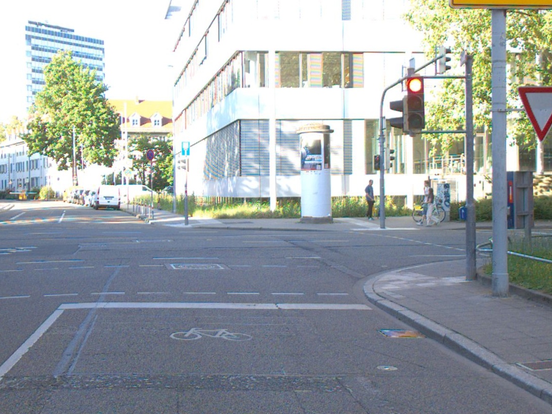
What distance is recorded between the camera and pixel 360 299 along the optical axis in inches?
484

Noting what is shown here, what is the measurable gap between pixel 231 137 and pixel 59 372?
145 feet

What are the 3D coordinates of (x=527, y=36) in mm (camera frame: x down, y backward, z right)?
(-6946, -35817, 10679)

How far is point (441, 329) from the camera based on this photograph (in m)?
9.48

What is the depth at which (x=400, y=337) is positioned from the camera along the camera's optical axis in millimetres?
9353

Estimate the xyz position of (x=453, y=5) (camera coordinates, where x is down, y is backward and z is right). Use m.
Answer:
(-2.53, -10.99, 2.33)

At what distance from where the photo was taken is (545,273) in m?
11.9

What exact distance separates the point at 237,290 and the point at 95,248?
31.8 ft

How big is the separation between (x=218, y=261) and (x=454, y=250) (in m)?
6.47

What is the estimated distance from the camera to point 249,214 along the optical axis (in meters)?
41.3

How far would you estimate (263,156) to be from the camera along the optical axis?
47.3 meters

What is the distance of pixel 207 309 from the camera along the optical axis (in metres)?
11.0

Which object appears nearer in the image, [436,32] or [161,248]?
[161,248]

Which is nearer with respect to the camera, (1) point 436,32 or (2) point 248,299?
(2) point 248,299

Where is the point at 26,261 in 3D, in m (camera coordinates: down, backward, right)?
(1.16, -17.87, -5.52)

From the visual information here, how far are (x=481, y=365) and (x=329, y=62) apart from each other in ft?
153

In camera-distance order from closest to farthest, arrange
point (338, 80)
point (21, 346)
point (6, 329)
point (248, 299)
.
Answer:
point (21, 346) → point (6, 329) → point (248, 299) → point (338, 80)

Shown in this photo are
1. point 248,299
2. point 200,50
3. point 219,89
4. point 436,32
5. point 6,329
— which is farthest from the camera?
point 200,50

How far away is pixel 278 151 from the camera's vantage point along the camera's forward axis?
156 feet

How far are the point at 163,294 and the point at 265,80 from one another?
36035 mm

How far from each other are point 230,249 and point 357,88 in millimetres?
28715

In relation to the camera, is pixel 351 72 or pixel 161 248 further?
pixel 351 72

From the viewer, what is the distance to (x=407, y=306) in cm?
1117
